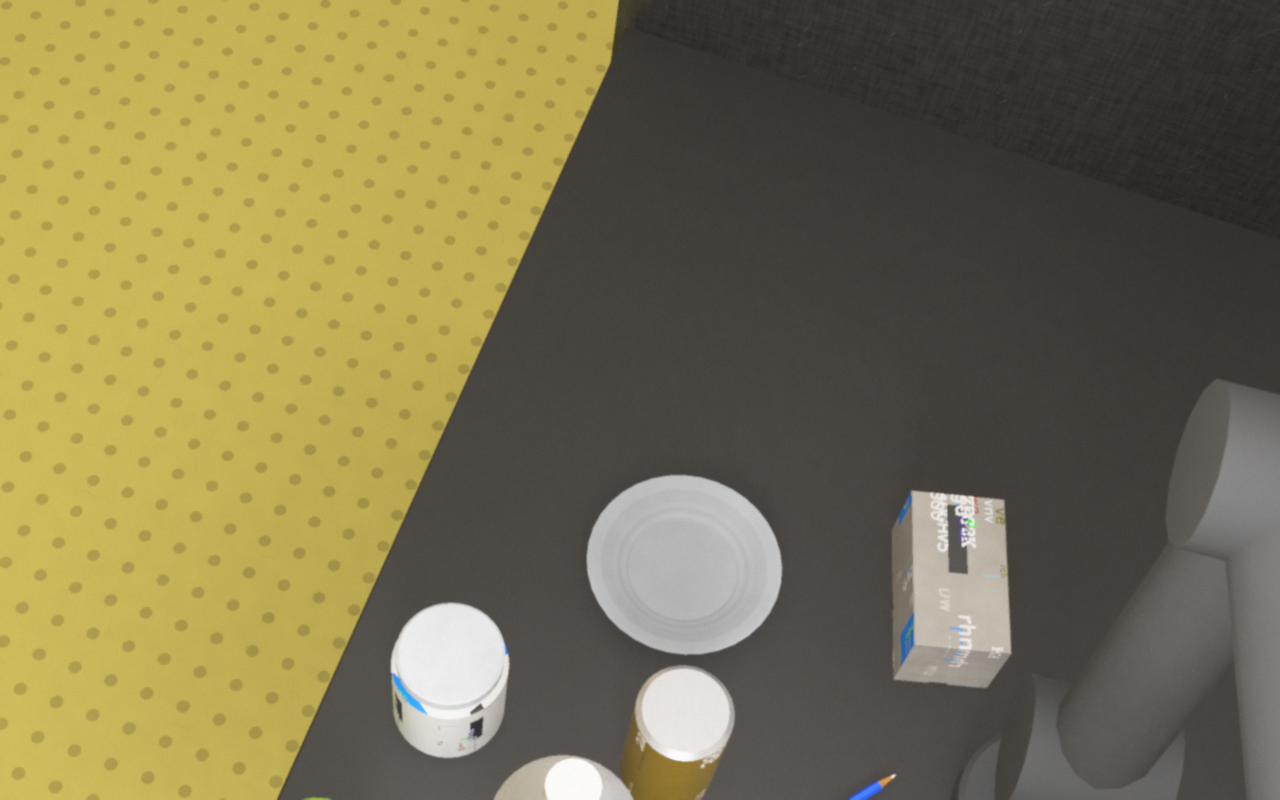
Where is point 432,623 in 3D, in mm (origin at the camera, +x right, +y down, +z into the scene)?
(-140, 151, 1249)

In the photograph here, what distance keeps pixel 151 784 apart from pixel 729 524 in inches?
31.77

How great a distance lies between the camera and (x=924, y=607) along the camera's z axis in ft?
4.364

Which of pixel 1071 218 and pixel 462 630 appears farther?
pixel 1071 218

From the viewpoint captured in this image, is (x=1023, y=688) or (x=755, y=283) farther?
(x=755, y=283)

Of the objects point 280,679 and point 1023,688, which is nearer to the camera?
point 1023,688

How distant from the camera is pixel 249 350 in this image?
216.6 cm

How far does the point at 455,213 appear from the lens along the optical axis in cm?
229.1

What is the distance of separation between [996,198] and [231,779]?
0.974 metres

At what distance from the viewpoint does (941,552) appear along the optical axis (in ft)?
4.441

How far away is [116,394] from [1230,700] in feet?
4.242

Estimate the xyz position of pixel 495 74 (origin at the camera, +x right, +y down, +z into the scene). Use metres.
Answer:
(-0.188, -0.423, 2.406)

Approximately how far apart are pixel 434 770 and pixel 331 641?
71.6 cm

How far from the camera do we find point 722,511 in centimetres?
141.8

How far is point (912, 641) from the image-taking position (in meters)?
1.323

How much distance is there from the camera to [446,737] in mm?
1270

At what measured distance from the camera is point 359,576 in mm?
2038
